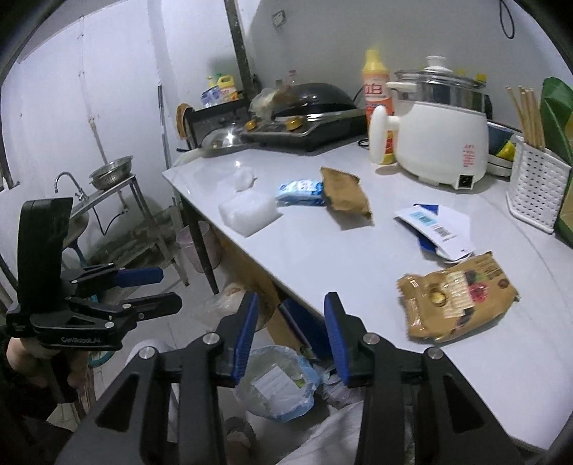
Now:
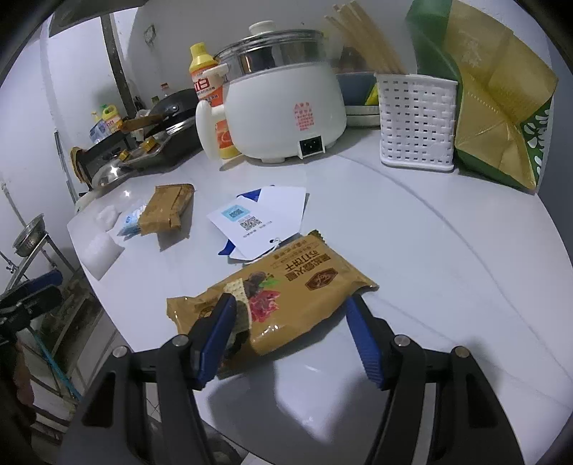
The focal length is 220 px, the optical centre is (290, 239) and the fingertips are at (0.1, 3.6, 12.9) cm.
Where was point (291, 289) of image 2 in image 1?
[492, 285]
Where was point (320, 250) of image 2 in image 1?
[497, 265]
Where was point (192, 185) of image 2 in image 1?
[358, 178]
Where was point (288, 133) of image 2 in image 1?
[453, 165]
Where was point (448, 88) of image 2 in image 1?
[565, 170]
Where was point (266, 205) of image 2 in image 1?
[447, 221]
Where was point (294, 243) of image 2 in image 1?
[485, 255]
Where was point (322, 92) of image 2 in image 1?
[481, 140]
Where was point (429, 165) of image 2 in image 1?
[539, 225]
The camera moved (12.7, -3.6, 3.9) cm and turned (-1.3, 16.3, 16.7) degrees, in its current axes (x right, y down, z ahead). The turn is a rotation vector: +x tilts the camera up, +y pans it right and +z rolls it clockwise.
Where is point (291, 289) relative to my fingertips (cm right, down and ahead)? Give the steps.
Same point in image 1: (492, 285)
Lens distortion: too large to triangulate
Estimated depth ≈ 12.1 cm
Right of the camera = (x - centre x) · depth / focal length = (291 - 290) · 12.1 / 220 = 0.1 cm
Down from the camera = (y - centre y) · depth / focal length = (289 - 239) · 12.1 / 220 = 2.8 cm
From the fingertips = (right, down, depth) - fingertips = (0.1, 2.8, 12.1) - (0.1, 3.6, 12.9) = (0.0, -0.8, -0.8) cm
Between the fingers? maybe
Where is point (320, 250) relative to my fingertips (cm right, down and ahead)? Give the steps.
Same point in image 1: (497, 265)
Lens distortion: too large to triangulate
Estimated depth ≈ 14.3 cm
Right of the camera = (x - centre x) · depth / focal length = (320 - 290) · 14.3 / 220 = 1.9 cm
Down from the camera = (y - centre y) · depth / focal length = (250 - 239) · 14.3 / 220 = 0.7 cm
From the fingertips = (right, down, depth) - fingertips = (1.9, 0.7, 14.3) - (0.1, 3.6, 12.9) = (1.8, -2.9, 1.4) cm
Between the fingers? no
